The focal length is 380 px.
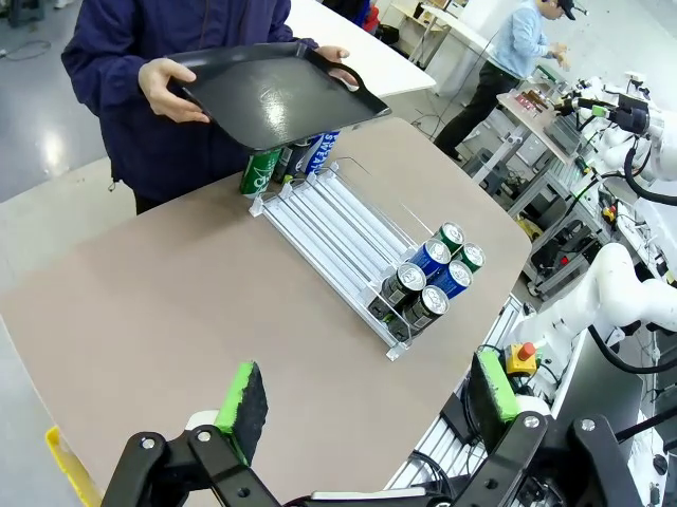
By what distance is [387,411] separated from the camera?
58.2 cm

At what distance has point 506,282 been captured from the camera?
35.53 inches

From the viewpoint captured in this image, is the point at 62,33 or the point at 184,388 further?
the point at 62,33

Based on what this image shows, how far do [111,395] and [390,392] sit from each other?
43.1 cm

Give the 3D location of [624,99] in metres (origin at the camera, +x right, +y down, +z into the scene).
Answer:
(0.658, -0.362, 0.644)

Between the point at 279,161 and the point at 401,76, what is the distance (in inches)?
38.70

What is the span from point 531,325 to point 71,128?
7.823ft

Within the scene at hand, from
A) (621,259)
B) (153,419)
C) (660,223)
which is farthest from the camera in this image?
(660,223)

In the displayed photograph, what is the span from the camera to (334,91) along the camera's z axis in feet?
2.31

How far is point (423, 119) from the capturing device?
3.48m

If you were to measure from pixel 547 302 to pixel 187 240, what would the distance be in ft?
8.19

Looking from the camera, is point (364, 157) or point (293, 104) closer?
point (293, 104)

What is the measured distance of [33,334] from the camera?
16.33 inches

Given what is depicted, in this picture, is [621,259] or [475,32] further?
[475,32]

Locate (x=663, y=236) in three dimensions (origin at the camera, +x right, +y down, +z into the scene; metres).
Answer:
(2.139, -0.142, 1.846)

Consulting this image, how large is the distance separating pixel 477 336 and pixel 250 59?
71.5 centimetres

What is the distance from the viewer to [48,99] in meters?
1.75

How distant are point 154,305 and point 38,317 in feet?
0.61

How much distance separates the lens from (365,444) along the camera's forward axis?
0.54 m

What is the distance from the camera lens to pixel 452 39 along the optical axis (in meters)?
3.97

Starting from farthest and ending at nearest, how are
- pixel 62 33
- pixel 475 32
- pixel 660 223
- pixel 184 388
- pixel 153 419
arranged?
pixel 475 32 > pixel 62 33 > pixel 660 223 > pixel 184 388 > pixel 153 419

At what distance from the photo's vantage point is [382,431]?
0.56 metres

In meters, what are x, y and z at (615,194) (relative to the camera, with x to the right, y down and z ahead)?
(2.094, -0.474, 2.325)
